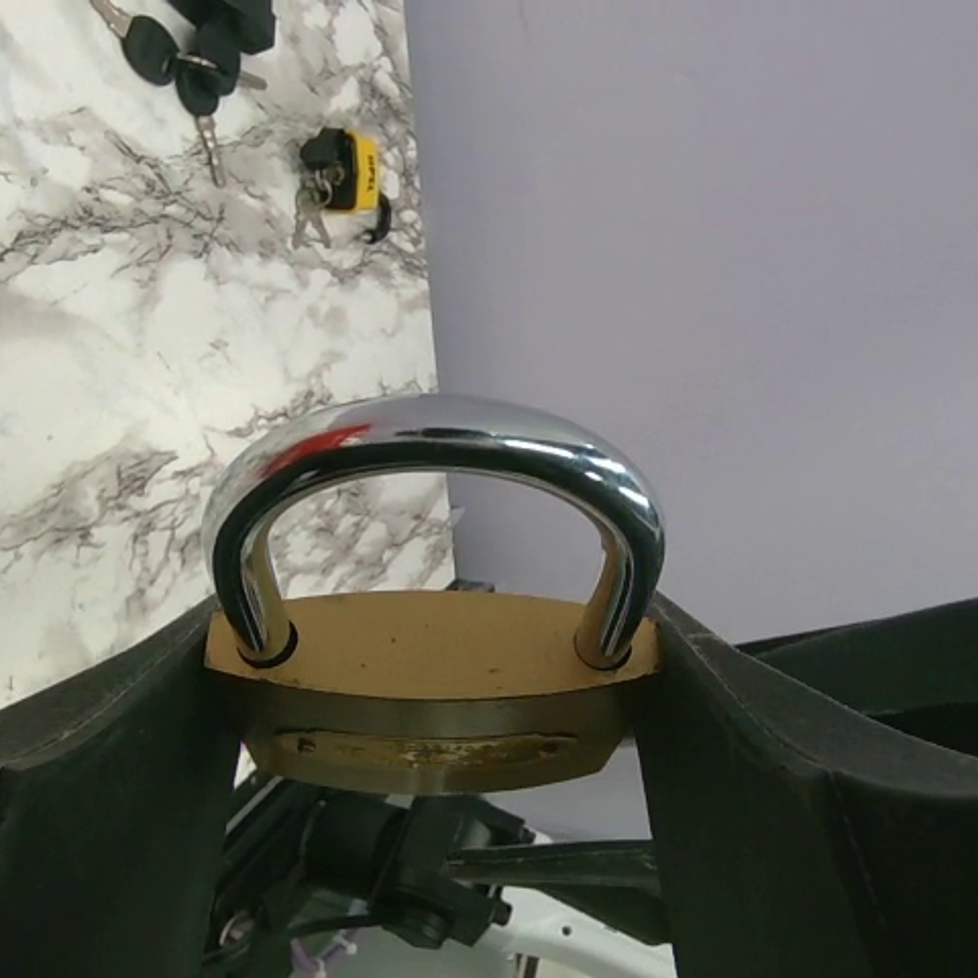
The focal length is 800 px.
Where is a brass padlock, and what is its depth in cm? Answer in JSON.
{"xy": [377, 691], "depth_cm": 10.7}
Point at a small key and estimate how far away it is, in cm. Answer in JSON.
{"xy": [151, 49], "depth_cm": 37.4}
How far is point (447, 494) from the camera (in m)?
0.71
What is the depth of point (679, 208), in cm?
59.7
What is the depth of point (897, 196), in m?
0.54
